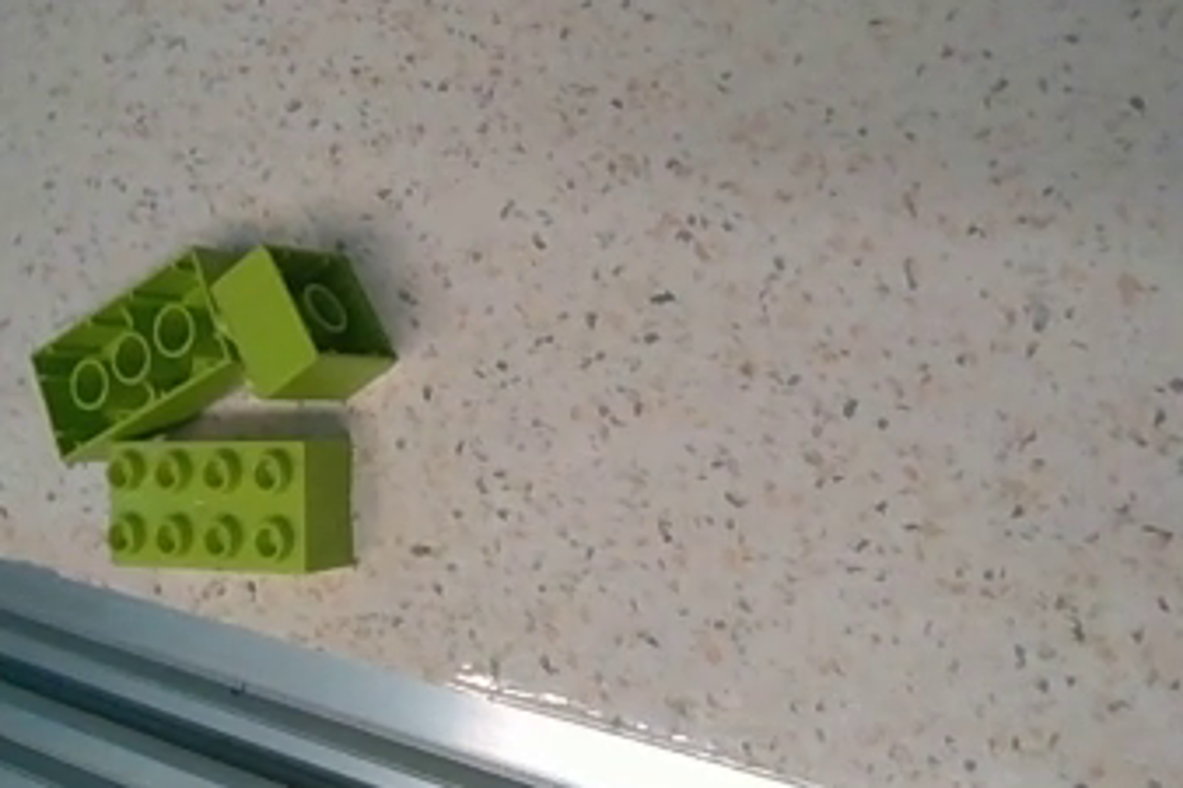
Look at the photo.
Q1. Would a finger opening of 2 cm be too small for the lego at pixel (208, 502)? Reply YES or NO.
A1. YES.

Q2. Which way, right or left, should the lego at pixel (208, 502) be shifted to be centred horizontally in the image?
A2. right

